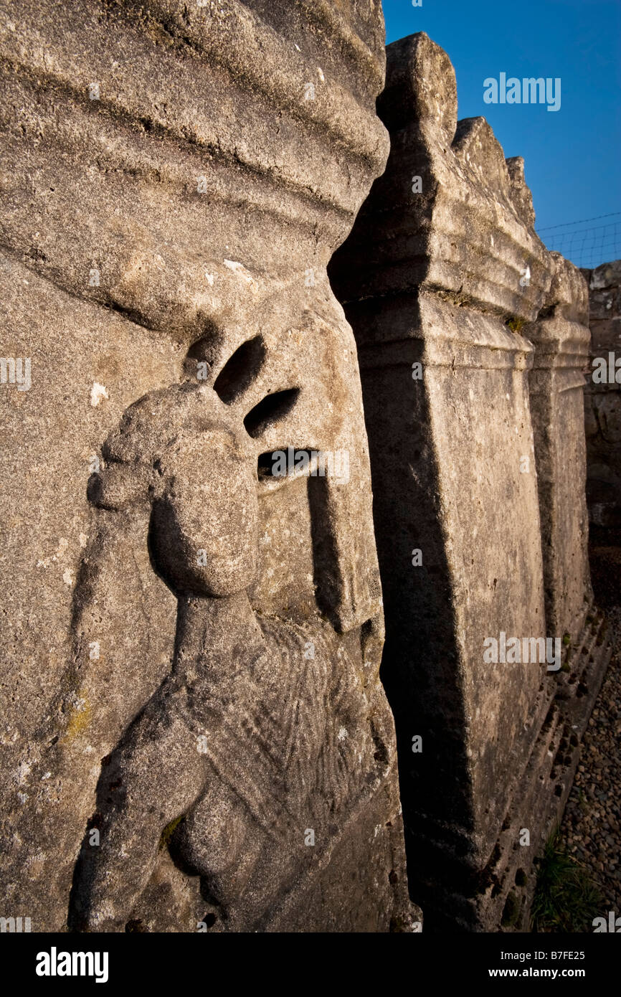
**From where this photo was taken, how far away is the carved human figure? Roughly is fine.**
61cm

**Can you tell how far the surface at (84, 363) is from the camera? Roughly is fine.**
54cm

**Tell me the distance from the viewpoint to the surface at (160, 533). Roughly is fine.**
58cm

**What's the distance to the surface at (201, 676) from the camera position? Roughly is fine.**
60cm

**I'd like the distance from the camera to the surface at (150, 342). Roughly is fine.**
59cm

